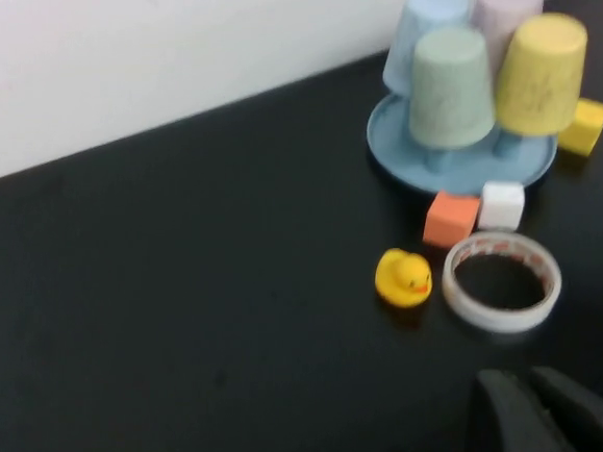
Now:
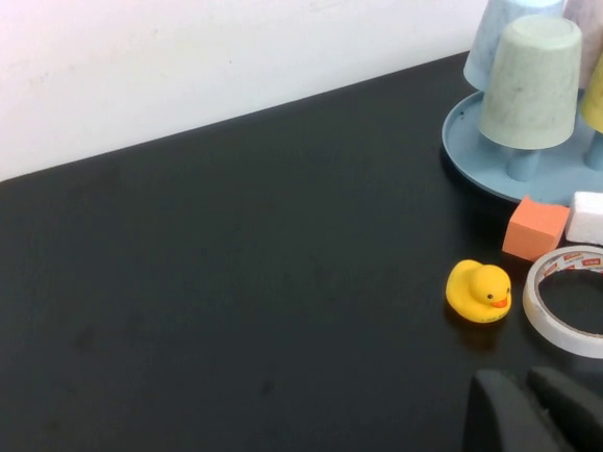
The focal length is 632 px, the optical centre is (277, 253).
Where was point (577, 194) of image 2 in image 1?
[486, 186]
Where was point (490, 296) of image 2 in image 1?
[412, 283]
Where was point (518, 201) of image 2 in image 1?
[434, 194]
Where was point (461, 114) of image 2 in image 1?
[383, 112]
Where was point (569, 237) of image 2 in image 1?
[480, 224]
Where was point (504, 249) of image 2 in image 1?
[424, 239]
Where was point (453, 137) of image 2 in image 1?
[377, 135]
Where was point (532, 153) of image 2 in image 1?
[448, 151]
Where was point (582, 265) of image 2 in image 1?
[492, 249]
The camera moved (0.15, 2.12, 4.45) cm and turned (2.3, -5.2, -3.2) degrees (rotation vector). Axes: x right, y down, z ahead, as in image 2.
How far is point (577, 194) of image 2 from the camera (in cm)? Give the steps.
In image 1: (486, 186)
Lens distortion: small
Corrected for the turn = (486, 186) rotated by (-2.3, 5.2, 3.2) degrees = (554, 223)
Shift in y = 223 - 194 = 29 px
Pixels from centre = 223 - 253 = -30 px
Depth = (focal length * move down - pixels from centre * move ahead) / shift = (632 * 2.12 - (-30) * 4.45) / 29 = (1339.84 - (-133.5)) / 29 = 1473.34 / 29 = 50.8 cm
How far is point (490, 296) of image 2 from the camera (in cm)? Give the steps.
In image 1: (412, 283)
Lens distortion: small
Corrected for the turn = (412, 283) rotated by (-2.3, 5.2, 3.2) degrees = (471, 319)
Shift in y = 319 - 296 = 23 px
Pixels from centre = 319 - 253 = 66 px
Depth = (focal length * move down - pixels from centre * move ahead) / shift = (632 * 2.12 - 66 * 4.45) / 23 = (1339.84 - 293.7) / 23 = 1046.14 / 23 = 45.5 cm
